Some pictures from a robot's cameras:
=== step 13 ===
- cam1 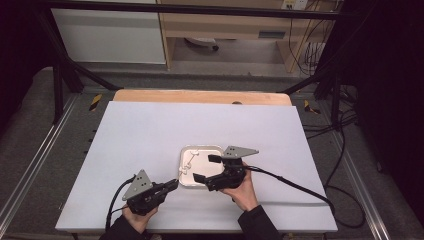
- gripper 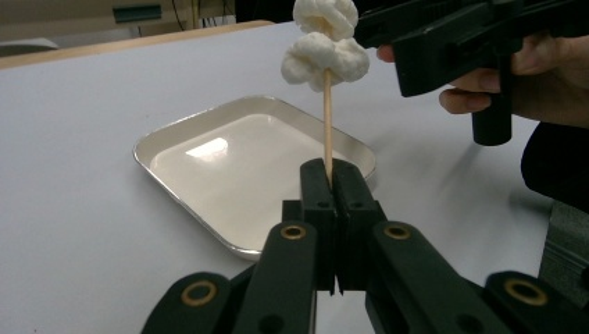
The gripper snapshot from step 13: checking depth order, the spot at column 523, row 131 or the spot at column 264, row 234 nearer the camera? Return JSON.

{"estimate": "spot at column 264, row 234"}

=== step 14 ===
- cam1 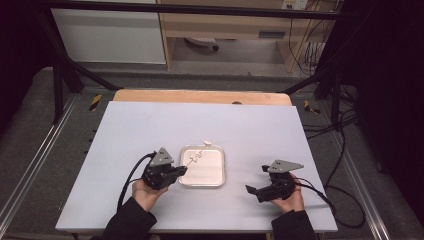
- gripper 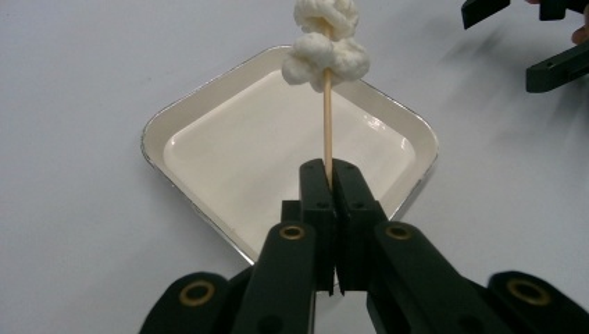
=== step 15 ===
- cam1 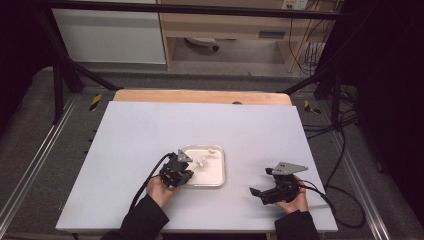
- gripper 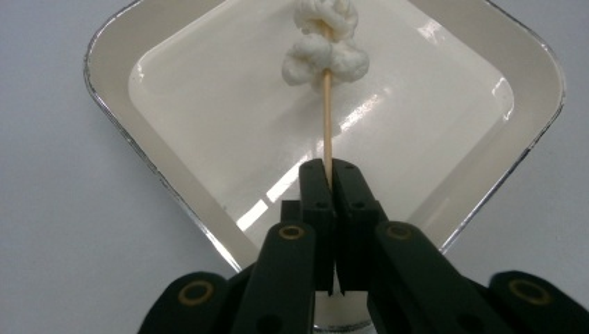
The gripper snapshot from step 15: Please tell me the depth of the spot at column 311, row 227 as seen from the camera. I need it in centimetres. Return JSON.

{"estimate_cm": 7.2}

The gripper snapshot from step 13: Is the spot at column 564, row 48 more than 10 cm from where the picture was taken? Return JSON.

{"estimate": true}

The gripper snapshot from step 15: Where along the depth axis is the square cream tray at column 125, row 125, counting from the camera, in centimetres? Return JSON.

{"estimate_cm": 10.8}

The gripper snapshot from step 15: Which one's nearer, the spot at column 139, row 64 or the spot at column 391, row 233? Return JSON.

{"estimate": "spot at column 391, row 233"}

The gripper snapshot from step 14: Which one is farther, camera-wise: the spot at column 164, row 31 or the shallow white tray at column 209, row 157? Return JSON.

{"estimate": "spot at column 164, row 31"}

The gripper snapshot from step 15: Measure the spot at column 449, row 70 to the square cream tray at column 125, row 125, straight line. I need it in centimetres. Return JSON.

{"estimate_cm": 13.9}

